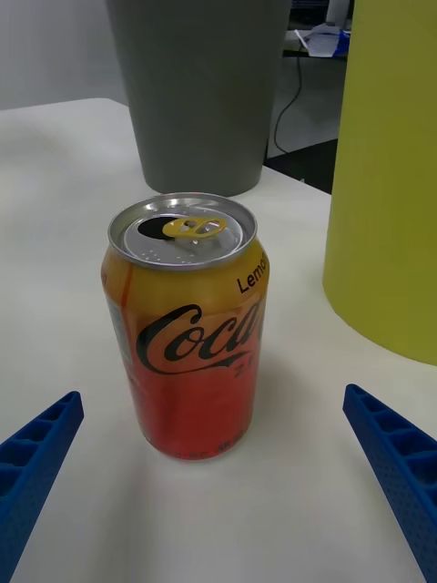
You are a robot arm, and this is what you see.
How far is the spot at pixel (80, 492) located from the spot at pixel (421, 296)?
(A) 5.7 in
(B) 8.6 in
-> (B) 8.6 in
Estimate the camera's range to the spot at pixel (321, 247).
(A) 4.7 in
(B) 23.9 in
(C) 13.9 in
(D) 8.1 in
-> (C) 13.9 in
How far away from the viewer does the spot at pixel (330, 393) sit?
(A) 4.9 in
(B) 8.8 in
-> (B) 8.8 in
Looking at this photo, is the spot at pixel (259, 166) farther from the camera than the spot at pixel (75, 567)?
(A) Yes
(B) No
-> (A) Yes
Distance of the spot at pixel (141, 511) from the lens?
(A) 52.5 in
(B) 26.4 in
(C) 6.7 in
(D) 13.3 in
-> (C) 6.7 in
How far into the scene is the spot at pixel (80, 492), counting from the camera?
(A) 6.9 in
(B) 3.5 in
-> (A) 6.9 in
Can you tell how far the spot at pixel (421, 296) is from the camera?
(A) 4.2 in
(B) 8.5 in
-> (B) 8.5 in
